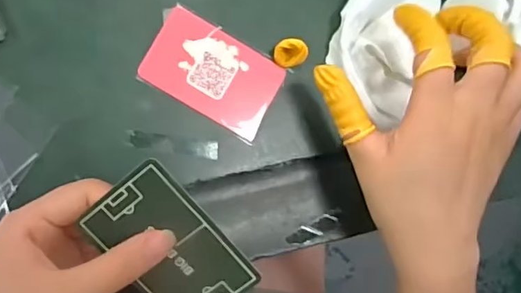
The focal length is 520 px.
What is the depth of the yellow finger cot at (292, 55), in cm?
34.0
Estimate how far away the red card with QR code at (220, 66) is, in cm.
34.4
